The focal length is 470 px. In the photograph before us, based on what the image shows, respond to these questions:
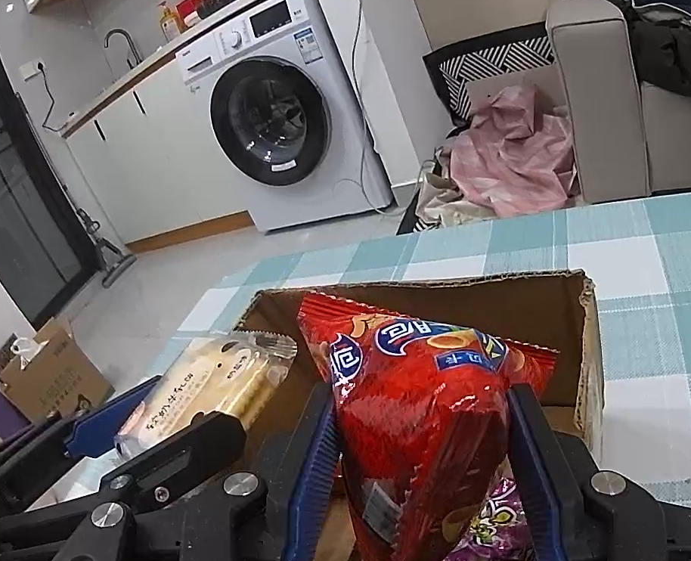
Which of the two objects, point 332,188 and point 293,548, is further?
point 332,188

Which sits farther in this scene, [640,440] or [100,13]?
[100,13]

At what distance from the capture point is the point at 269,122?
1.549m

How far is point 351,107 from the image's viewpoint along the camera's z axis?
136.6cm

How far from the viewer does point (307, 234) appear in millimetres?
1686

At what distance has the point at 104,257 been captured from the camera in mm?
2273

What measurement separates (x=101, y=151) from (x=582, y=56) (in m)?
2.045

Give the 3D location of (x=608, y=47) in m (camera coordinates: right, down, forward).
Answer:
(0.530, -0.498, 0.770)

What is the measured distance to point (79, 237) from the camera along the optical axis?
85.71 inches

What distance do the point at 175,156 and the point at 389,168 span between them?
93.3cm

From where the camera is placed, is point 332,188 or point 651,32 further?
point 332,188

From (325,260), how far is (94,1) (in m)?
2.417

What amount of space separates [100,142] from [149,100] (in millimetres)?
467

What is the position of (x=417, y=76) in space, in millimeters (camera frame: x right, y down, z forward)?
(225, -690, 1453)

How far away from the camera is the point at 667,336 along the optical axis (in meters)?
0.220

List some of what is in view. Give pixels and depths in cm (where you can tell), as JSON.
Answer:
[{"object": "cracker packet", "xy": [220, 387], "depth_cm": 18.7}, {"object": "red snack bag", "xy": [422, 409], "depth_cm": 9.4}, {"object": "purple snack packet", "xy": [492, 547]}]

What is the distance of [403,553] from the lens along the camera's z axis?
3.99 inches

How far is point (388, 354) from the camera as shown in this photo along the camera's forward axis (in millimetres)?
111
